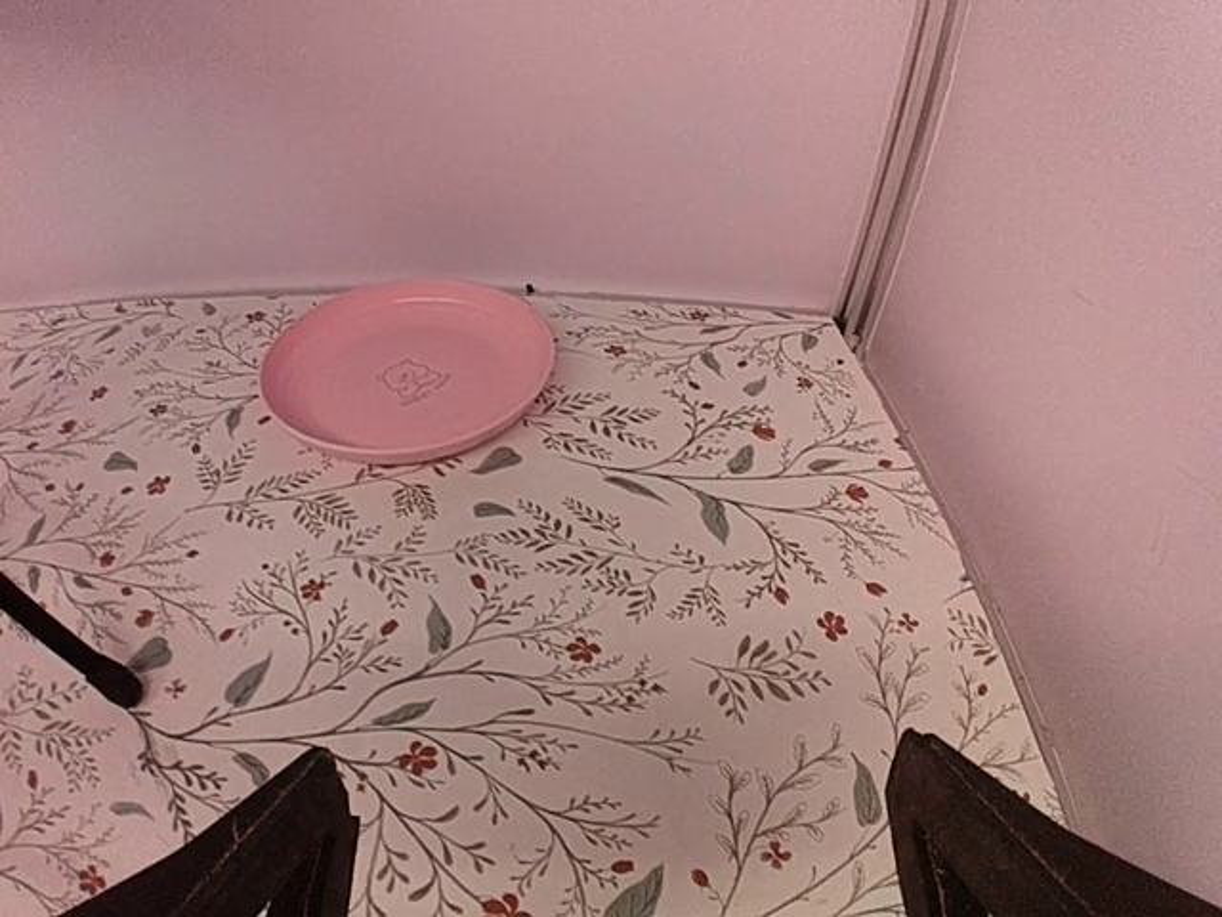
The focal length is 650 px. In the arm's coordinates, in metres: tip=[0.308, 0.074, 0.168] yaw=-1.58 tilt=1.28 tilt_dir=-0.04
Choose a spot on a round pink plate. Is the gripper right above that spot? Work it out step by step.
Round pink plate: pixel (409, 371)
Spot straight below the gripper: below the picture
Error right in the picture ≈ -0.125 m
Error up in the picture ≈ 0.323 m
Picture right, in the arm's axes = (cos(yaw), sin(yaw)) = (cos(-1.58), sin(-1.58)) = (-0.009, -1.000)
Picture up, in the arm's axes = (-sin(yaw), cos(yaw)) = (1.000, -0.009)
Move = error right × picture right + error up × picture up = -0.125 × (-0.009, -1.000) + 0.323 × (1.000, -0.009) = (0.324, 0.122) m
New position = tip + move = (0.308, 0.074) + (0.324, 0.122) = (0.632, 0.196) m
Distance to move = √(0.324² + 0.122²) = 0.346 m
Lined up (within 0.02 m)? 0.346 ≥ 0.02, so no
